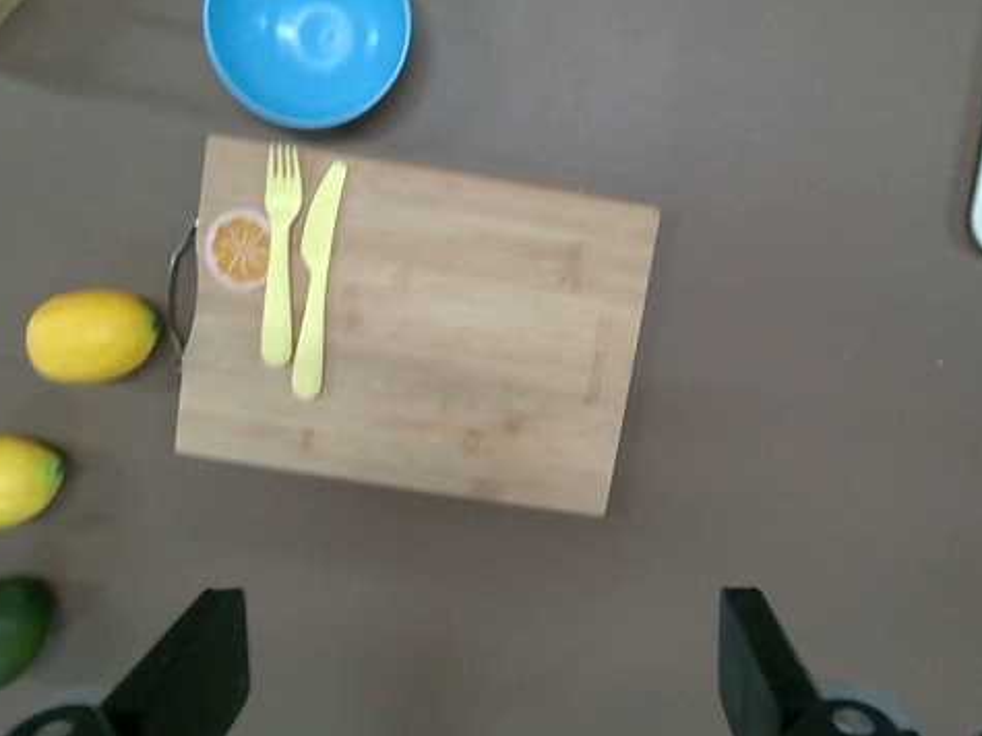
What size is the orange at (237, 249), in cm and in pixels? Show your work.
True size ≈ 5.7 cm
Endpoints: (237, 209), (237, 288)
Size in the image = 288 − 209 = 79 px
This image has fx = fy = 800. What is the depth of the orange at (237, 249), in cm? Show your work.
Depth = focal length × true size ÷ size in the image = 800 × 5.7 ÷ 79 = 57.7 cm
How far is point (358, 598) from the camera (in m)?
0.634
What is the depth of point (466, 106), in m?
0.582
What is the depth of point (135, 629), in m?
0.634
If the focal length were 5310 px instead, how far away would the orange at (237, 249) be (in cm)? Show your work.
Depth = focal length × true size ÷ size in the image = 5310 × 5.7 ÷ 79 = 383.1 cm
